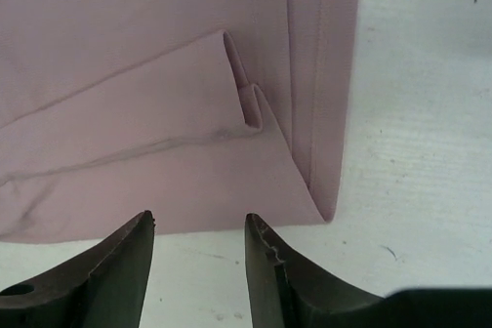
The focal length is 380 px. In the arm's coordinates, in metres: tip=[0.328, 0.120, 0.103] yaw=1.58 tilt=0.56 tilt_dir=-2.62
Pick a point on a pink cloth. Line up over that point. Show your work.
Pink cloth: at (43, 135)
Spot straight below the gripper: (247, 152)
Gap right in the picture ≈ -0.144 m
Gap up in the picture ≈ -0.002 m
Picture right, in the arm's axes = (cos(yaw), sin(yaw)) = (cos(1.58), sin(1.58)) = (-0.009, 1.000)
Picture up, in the arm's axes = (-sin(yaw), cos(yaw)) = (-1.000, -0.009)
Move = gap right × picture right + gap up × picture up = -0.144 × (-0.009, 1.000) + (-0.002) × (-1.000, -0.009) = (0.003, -0.144) m
Target = tip + move = (0.328, 0.120) + (0.003, -0.144) = (0.331, -0.024) m
Distance to move = √(0.003² + (-0.144)²) = 0.144 m
Lined up to begin with (within 0.02 m)? 0.144 ≥ 0.02, so no
